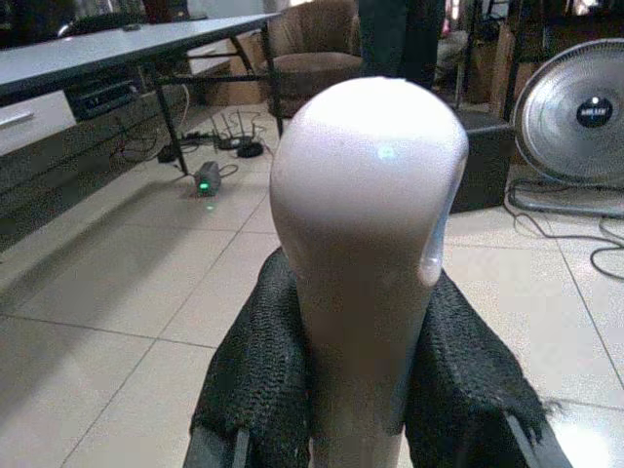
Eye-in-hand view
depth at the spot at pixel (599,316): 902 millimeters
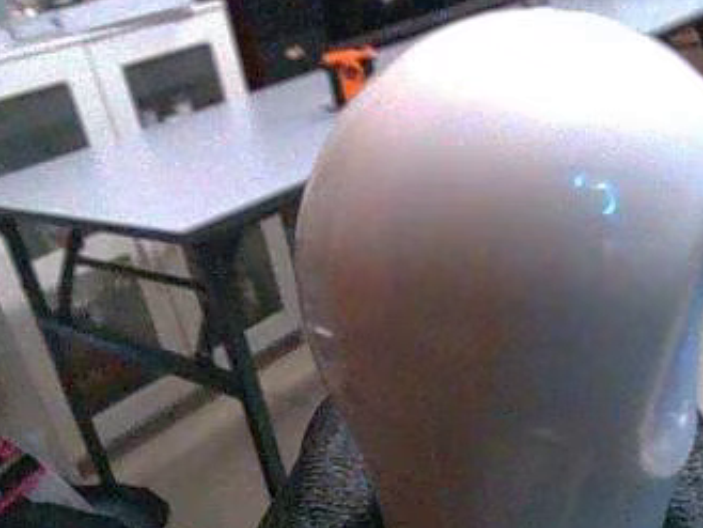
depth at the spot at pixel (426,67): 64 millimeters
